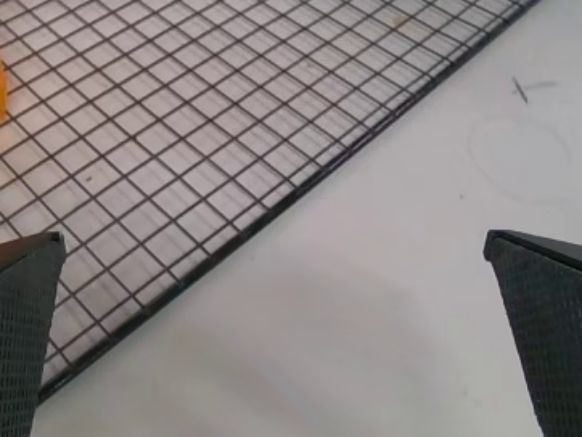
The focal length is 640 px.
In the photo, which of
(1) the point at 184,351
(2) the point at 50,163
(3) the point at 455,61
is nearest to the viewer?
(1) the point at 184,351

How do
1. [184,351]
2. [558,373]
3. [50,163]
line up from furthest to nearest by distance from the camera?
[50,163]
[184,351]
[558,373]

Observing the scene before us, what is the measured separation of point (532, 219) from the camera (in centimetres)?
21.5

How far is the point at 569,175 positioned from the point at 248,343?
0.414 ft

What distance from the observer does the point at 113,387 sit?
0.557ft

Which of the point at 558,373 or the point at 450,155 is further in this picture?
the point at 450,155

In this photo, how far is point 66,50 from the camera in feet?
0.81

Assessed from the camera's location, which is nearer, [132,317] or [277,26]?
[132,317]

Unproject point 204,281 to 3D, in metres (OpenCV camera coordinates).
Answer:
(-0.026, 0.019, 0.191)

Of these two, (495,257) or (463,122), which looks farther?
(463,122)

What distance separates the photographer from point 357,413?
0.17m

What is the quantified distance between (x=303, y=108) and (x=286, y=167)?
0.03 meters

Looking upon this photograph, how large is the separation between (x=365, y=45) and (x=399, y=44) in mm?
14

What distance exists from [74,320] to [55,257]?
87 mm

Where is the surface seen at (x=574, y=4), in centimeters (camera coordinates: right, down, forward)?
(12.1, -9.2, 28.0)

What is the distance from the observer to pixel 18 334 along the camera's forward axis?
81 millimetres

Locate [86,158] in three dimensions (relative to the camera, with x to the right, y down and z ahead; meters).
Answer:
(-0.072, -0.021, 0.216)

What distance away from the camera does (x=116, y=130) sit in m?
0.22

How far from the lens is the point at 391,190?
0.709ft

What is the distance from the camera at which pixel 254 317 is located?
0.18 metres

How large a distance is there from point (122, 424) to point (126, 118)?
112mm

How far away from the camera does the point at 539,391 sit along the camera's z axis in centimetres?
9.5

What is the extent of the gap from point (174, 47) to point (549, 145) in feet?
0.48
